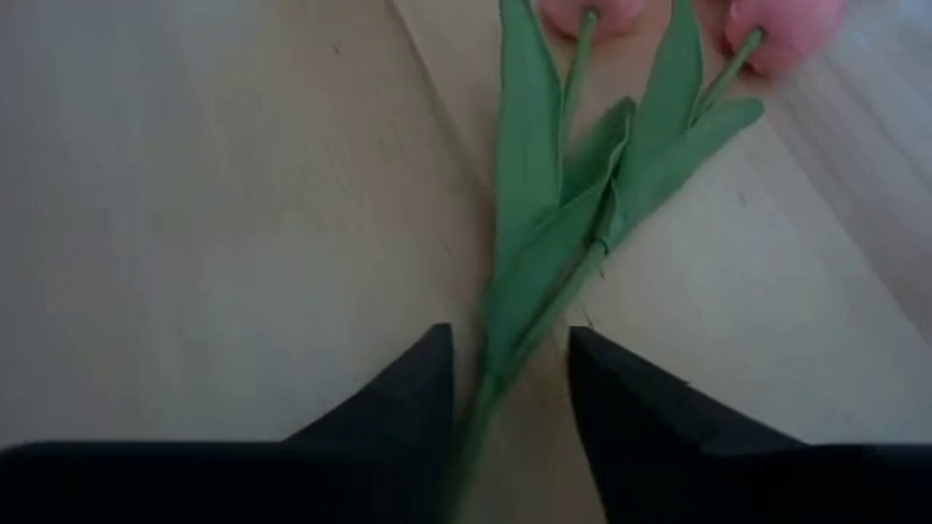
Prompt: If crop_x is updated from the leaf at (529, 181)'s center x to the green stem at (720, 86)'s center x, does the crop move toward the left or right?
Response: right

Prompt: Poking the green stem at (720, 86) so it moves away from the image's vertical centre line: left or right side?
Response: left

